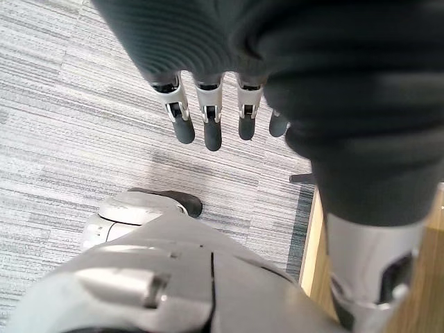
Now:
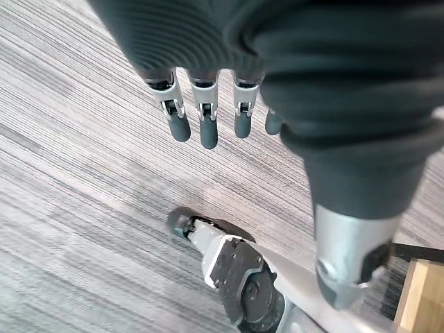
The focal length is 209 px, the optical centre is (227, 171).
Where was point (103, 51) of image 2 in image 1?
[19, 72]
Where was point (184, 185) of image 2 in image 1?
[130, 171]
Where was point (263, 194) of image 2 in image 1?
[198, 161]
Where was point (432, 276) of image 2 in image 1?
hidden
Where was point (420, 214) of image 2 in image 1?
hidden
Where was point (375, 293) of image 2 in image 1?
[299, 211]
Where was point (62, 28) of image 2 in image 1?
out of view
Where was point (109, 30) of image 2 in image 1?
on the gripper
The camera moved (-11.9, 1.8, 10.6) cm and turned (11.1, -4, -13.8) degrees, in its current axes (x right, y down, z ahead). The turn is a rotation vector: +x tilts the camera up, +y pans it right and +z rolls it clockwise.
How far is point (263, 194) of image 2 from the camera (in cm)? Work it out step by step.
In image 1: (198, 161)
Lens distortion: small
With the camera's turn undone = (198, 161) rotated by (-11.1, 4, 13.8) degrees = (211, 196)
Disparity in x = 211 - 263 = -52 px
Pixels from centre = 211 - 227 = -16 px
Depth = (focal length * move right - pixels from centre * move ahead) / disparity = (209 * (-11.9) - (-16) * 10.6) / (-52) = (-2487.1 - (-169.6)) / (-52) = -2317.5 / (-52) = 44.6 cm
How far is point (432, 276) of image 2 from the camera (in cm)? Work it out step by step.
In image 1: hidden, so can't triangulate
Estimated depth ≈ 36.4 cm
